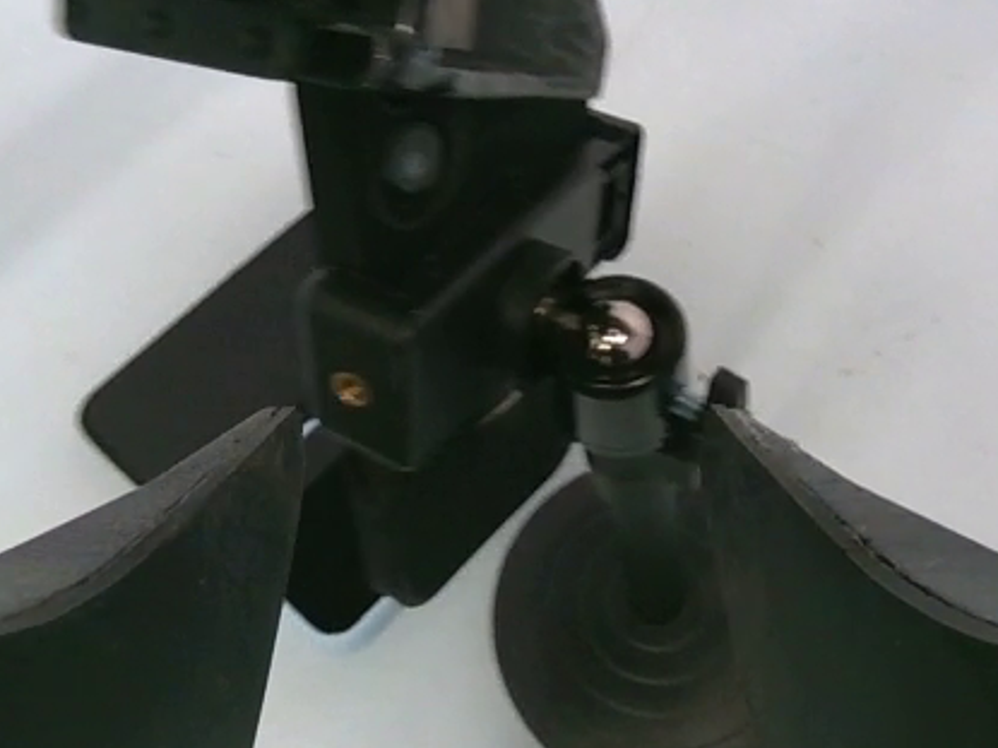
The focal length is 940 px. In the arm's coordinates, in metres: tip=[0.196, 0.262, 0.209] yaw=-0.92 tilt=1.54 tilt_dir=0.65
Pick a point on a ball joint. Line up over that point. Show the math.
Ball joint: pixel (621, 337)
Going straight down, the gripper lands at: (566, 735)
Error right in the image ≈ 0.021 m
Error up in the image ≈ 0.021 m
Image right, in the arm's axes = (cos(yaw), sin(yaw)) = (cos(-0.92), sin(-0.92)) = (0.606, -0.796)
Image up, in the arm's axes = (-sin(yaw), cos(yaw)) = (0.796, 0.606)
Move = error right × image right + error up × image up = 0.021 × (0.606, -0.796) + 0.021 × (0.796, 0.606) = (0.029, -0.004) m
Target = tip + move = (0.196, 0.262) + (0.029, -0.004) = (0.225, 0.258) m
Distance to move = √(0.029² + (-0.004)²) = 0.029 m
Lined up before moving (within 0.02 m)? 0.029 ≥ 0.02, so no
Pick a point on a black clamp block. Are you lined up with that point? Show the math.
Black clamp block: pixel (448, 371)
Going straight down, the gripper lands at: (566, 735)
Error right in the image ≈ -0.009 m
Error up in the image ≈ 0.014 m
Image right, in the arm's axes = (cos(yaw), sin(yaw)) = (cos(-0.92), sin(-0.92)) = (0.606, -0.796)
Image up, in the arm's axes = (-sin(yaw), cos(yaw)) = (0.796, 0.606)
Move = error right × image right + error up × image up = -0.009 × (0.606, -0.796) + 0.014 × (0.796, 0.606) = (0.006, 0.016) m
Target = tip + move = (0.196, 0.262) + (0.006, 0.016) = (0.202, 0.278) m
Distance to move = √(0.006² + 0.016²) = 0.017 m
Lined up (within 0.02 m)? 0.017 < 0.02, so yes
